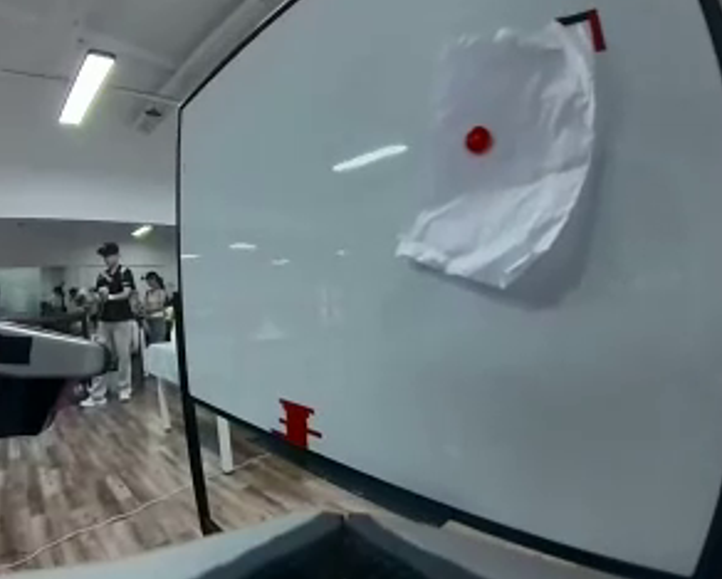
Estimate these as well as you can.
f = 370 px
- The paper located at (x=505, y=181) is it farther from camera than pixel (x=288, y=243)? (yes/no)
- no
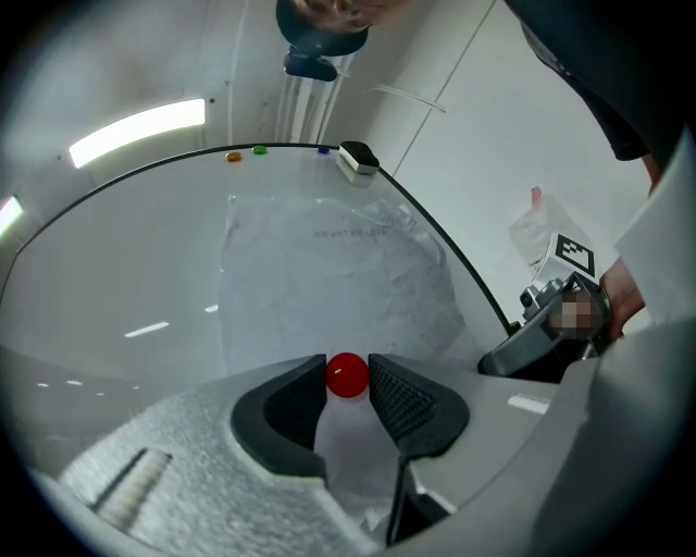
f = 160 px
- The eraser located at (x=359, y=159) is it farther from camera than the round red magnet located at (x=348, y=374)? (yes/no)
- yes
